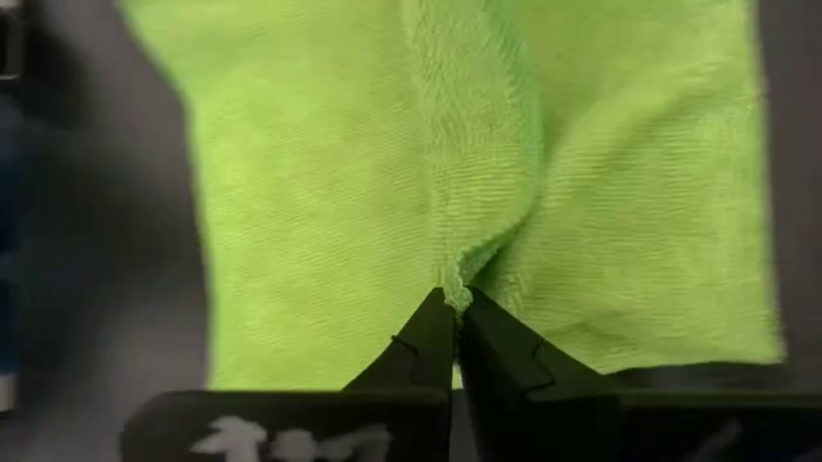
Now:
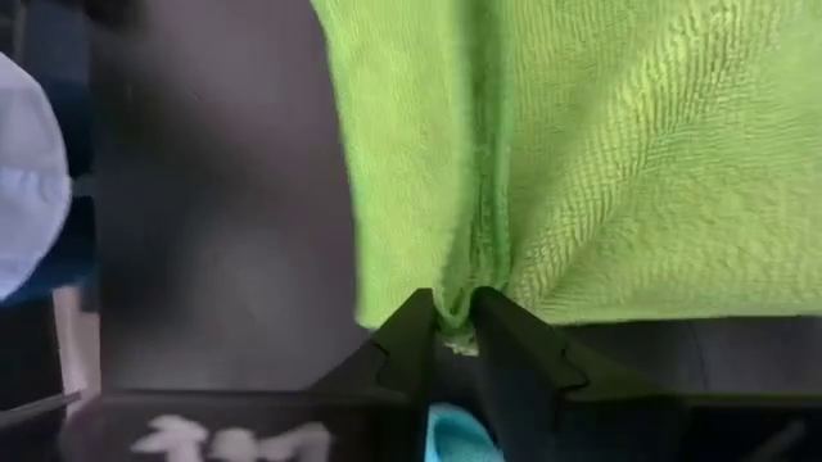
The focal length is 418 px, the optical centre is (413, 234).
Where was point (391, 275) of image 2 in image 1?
hidden
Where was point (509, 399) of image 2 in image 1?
on the gripper
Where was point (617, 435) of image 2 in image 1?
on the gripper
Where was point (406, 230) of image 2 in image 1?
hidden
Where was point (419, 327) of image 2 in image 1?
on the gripper
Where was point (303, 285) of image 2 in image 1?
hidden
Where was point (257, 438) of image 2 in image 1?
on the gripper
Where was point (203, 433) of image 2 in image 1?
on the gripper
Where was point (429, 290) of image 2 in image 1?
on the gripper
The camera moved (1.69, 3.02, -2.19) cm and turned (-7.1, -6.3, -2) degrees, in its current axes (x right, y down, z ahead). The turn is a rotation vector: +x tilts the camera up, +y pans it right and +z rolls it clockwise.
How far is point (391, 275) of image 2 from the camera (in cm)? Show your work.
In image 1: hidden, so can't triangulate
Depth by eye ≈ 16.9 cm
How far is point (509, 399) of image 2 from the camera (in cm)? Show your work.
In image 1: it moves with the camera, so can't triangulate
Depth by eye ≈ 8.0 cm
